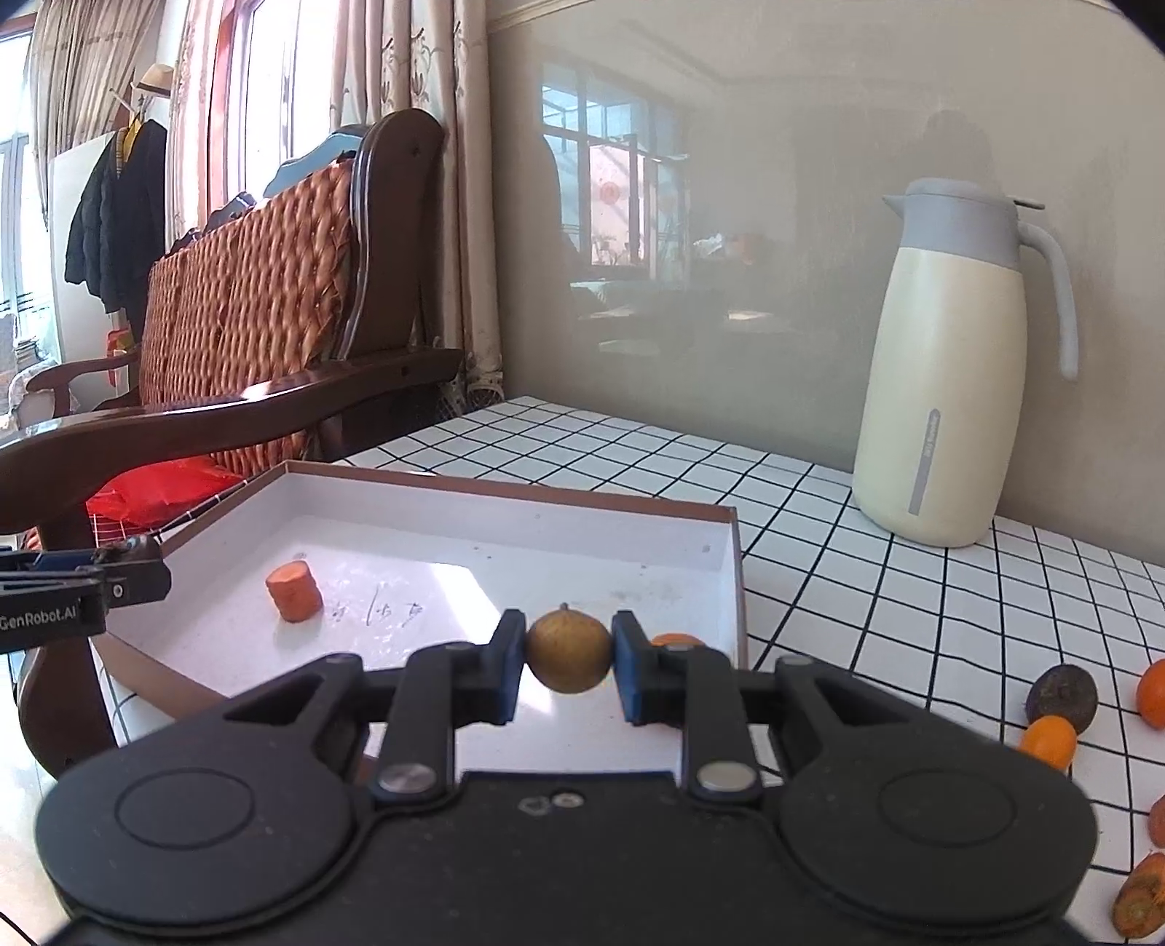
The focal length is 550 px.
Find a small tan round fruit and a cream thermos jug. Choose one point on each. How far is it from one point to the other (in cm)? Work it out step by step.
Small tan round fruit: at (569, 653), depth ≈ 12.5 cm
Cream thermos jug: at (946, 379), depth ≈ 30.5 cm
Offset across the image ≈ 28.7 cm
Depth offset = 30.5 − 12.5 = 18.0 cm
Distance = √(offset across the image² + depth offset²) = √(28.7² + 18.0²) = 33.9 cm
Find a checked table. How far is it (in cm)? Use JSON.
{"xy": [874, 582], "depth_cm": 31.6}
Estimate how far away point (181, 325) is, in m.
1.090
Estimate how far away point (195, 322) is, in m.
1.000
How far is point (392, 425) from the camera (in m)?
0.661
